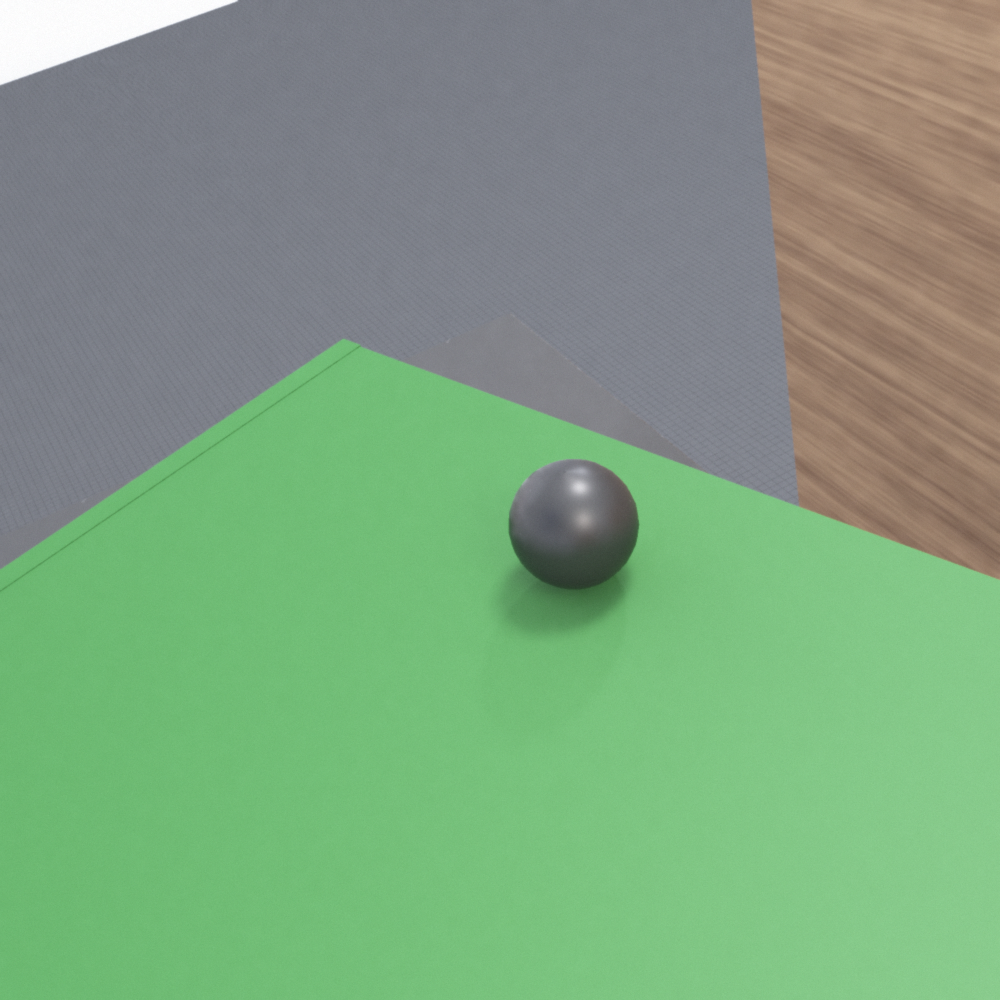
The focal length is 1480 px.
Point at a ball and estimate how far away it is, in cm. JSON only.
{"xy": [573, 524], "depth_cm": 43.1}
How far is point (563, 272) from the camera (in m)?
2.844
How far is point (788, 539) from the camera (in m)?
0.457
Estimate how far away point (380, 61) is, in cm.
396.1
